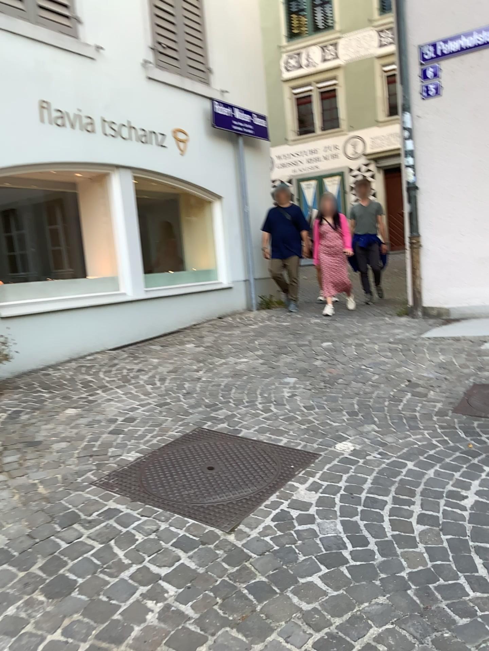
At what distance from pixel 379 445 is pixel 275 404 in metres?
0.92

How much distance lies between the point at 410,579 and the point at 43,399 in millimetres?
2907

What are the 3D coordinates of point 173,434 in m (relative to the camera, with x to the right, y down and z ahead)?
(-0.41, 0.68, 3.16)

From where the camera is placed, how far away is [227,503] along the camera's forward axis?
233cm

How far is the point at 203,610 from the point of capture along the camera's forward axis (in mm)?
1710

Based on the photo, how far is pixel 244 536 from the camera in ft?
6.84

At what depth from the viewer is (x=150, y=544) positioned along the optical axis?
207cm

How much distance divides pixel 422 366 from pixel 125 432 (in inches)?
90.9

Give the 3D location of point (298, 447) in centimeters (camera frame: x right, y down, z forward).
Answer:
(29, 69, 288)

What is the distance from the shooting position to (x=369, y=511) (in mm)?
2203

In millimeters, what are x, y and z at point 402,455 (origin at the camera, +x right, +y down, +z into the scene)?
(790, 681, 2697)

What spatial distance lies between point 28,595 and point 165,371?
2.76 meters

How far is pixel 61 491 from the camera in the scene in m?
2.51

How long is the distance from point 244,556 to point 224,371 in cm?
253

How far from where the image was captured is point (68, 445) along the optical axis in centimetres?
304

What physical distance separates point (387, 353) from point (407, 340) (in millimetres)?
473

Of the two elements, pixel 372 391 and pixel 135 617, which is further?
pixel 372 391

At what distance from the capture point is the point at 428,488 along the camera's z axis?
235cm

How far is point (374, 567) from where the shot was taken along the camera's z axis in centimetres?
187
